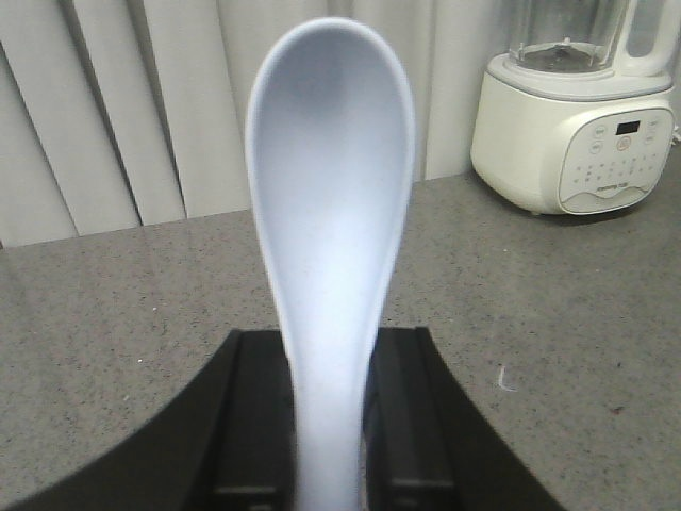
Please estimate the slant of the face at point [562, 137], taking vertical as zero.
roughly 14°

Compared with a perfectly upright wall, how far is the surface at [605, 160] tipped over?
roughly 2°

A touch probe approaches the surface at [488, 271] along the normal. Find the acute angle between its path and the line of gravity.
roughly 0°

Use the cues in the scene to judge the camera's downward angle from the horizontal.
roughly 36°

